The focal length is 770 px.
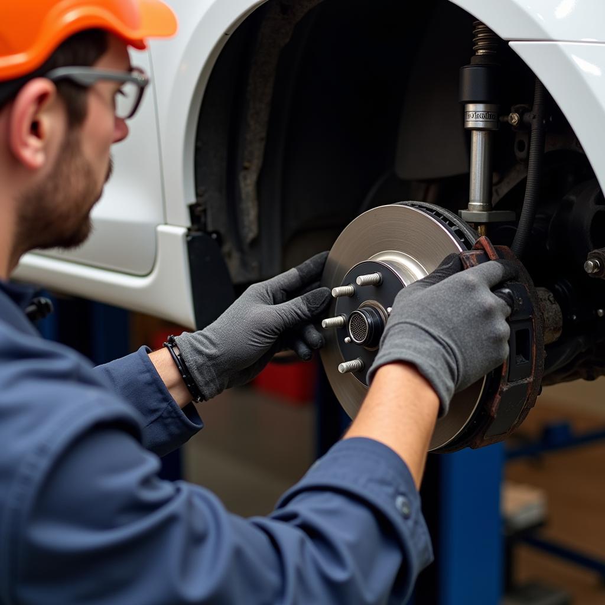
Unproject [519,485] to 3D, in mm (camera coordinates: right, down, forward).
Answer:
(871, 738, 3113)

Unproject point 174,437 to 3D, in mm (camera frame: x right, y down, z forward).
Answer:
(-160, 169, 969)

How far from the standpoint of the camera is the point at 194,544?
0.57 meters

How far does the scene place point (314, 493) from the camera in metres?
0.64

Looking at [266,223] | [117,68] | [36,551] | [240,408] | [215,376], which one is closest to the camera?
[36,551]

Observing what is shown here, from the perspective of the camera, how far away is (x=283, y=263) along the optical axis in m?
1.26

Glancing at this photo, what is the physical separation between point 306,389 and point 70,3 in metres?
4.06

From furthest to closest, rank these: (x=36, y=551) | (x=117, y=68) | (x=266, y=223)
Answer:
(x=266, y=223)
(x=117, y=68)
(x=36, y=551)

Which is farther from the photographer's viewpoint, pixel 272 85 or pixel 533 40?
pixel 272 85

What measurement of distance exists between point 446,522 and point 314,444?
231 centimetres

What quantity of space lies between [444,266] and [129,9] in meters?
0.39

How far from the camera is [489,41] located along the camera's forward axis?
0.84 m

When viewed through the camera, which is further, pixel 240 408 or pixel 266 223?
pixel 240 408

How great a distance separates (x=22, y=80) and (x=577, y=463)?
146 inches

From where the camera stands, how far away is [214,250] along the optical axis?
1171mm

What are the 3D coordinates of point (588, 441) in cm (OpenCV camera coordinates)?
(125, 60, 338)

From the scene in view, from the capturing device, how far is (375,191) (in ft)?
4.05

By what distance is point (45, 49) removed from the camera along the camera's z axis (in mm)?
617

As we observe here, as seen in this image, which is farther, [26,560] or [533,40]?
[533,40]

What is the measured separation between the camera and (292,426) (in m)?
4.38

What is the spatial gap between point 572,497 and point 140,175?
2817mm

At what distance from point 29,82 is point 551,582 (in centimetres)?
266

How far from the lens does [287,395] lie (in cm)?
470
